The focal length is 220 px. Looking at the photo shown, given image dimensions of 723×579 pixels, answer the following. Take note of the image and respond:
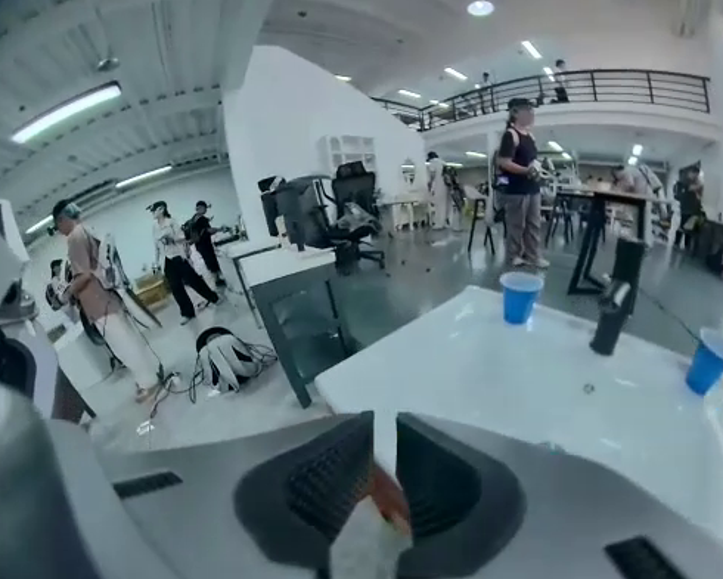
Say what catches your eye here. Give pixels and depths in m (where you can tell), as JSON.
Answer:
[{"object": "black faucet", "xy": [610, 312]}, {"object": "counter", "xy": [503, 365], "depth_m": 0.273}]

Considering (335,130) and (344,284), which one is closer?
(344,284)

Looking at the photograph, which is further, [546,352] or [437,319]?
[437,319]

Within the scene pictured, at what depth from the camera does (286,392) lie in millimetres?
1327

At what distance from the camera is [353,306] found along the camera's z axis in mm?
1642

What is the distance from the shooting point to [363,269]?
2.399 metres

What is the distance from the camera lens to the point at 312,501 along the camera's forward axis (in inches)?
2.36

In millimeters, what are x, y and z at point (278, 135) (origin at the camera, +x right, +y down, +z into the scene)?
(-1206, -2160, 2759)

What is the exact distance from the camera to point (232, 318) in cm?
238.5

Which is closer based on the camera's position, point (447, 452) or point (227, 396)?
point (447, 452)

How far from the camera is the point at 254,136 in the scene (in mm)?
2512

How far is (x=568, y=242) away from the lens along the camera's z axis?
2.271 meters

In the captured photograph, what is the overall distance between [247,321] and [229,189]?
3.800m

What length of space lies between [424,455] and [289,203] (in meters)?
2.713

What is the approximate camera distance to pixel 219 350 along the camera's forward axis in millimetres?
1310

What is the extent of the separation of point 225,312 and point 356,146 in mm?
3494

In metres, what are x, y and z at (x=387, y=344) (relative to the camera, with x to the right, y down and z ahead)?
(0.042, 0.092, 0.360)

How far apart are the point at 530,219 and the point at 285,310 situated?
2149 millimetres
